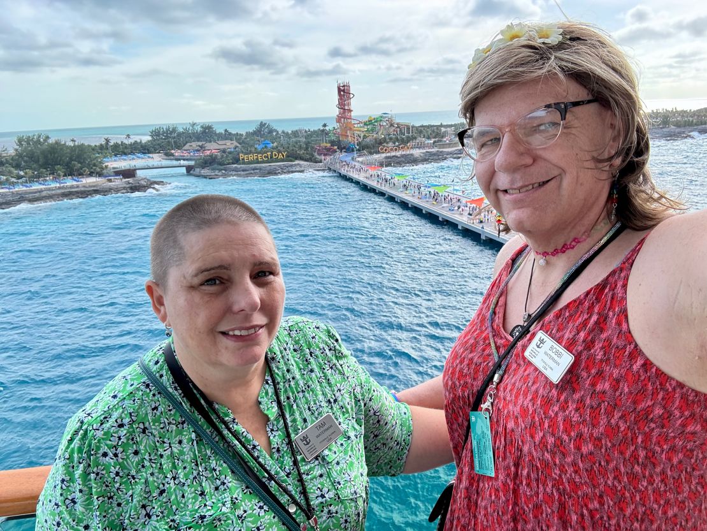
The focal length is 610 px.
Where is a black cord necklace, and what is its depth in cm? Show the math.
Location: (525, 306)
Endpoints: (514, 337), (534, 257)
Size in pixels = sqrt((534 - 514)^2 + (337 - 257)^2) = 82 px
Real size ≈ 9.7 cm
Distance from the camera = focal length * real size / size in pixels = 610 * 9.7 / 82 = 72.2 cm
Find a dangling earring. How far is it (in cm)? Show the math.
Location: (614, 197)
Endpoints: (612, 222), (617, 171)
Size in pixels = sqrt((617 - 612)^2 + (222 - 171)^2) = 51 px
Real size ≈ 5.6 cm
Distance from the camera = focal length * real size / size in pixels = 610 * 5.6 / 51 = 67.0 cm
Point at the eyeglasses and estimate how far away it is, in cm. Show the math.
Location: (523, 130)
Endpoints: (462, 147), (597, 101)
Size in pixels = sqrt((597 - 462)^2 + (147 - 101)^2) = 143 px
Real size ≈ 15.5 cm
Distance from the camera = focal length * real size / size in pixels = 610 * 15.5 / 143 = 66.1 cm
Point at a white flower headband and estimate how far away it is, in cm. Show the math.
Location: (518, 34)
Endpoints: (474, 51), (558, 27)
Size in pixels = sqrt((558 - 474)^2 + (51 - 27)^2) = 87 px
Real size ≈ 9.5 cm
Distance from the camera = focal length * real size / size in pixels = 610 * 9.5 / 87 = 66.6 cm
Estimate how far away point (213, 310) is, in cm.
67.1
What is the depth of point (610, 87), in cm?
62.7
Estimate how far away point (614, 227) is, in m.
0.656
